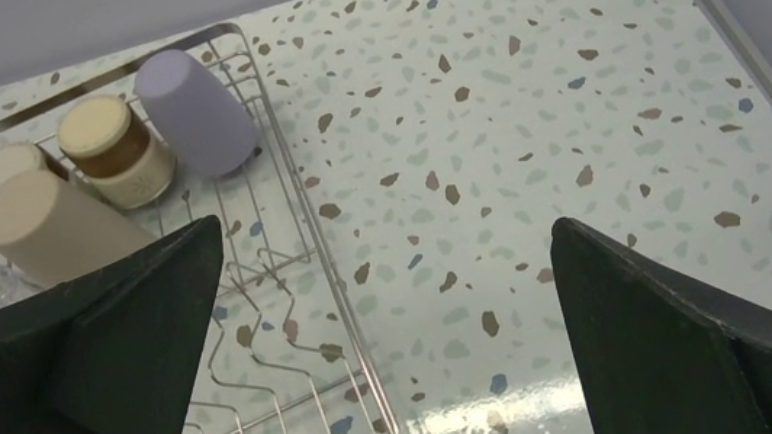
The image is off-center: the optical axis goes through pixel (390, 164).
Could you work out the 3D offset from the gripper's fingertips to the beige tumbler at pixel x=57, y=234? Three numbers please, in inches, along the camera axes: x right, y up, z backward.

[-9.0, -1.2, -9.5]

